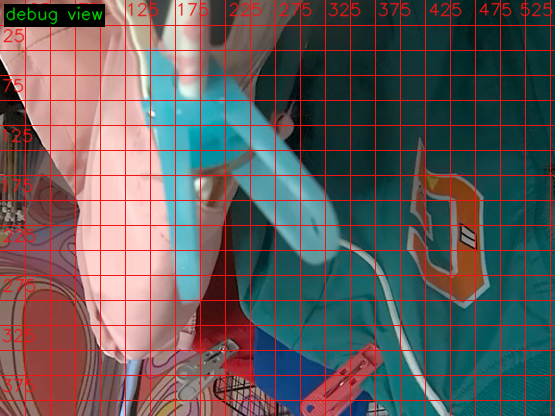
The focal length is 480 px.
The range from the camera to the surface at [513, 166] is thirty-five centimetres.
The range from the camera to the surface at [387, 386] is twenty-nine centimetres.
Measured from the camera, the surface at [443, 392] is twenty-seven centimetres away.
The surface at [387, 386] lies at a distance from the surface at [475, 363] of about five centimetres.
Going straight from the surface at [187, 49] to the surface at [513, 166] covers thirty-one centimetres.
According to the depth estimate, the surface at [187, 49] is nine centimetres from the camera.
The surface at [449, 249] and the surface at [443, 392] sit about nine centimetres from each other.
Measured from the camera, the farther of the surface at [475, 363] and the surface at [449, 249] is the surface at [449, 249].
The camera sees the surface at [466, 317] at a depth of twenty-nine centimetres.
